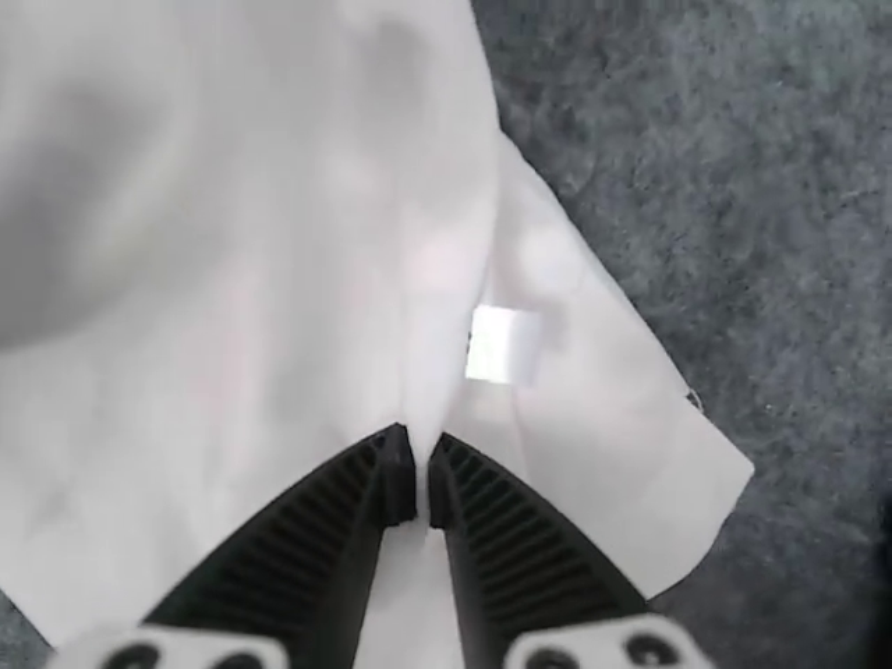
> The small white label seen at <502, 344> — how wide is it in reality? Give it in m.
0.016 m
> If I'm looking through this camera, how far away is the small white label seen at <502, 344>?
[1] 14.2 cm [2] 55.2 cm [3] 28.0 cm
1
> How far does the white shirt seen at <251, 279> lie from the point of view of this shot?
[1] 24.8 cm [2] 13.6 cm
2
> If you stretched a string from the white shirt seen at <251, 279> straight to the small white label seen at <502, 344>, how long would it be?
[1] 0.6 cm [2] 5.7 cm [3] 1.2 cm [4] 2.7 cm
2
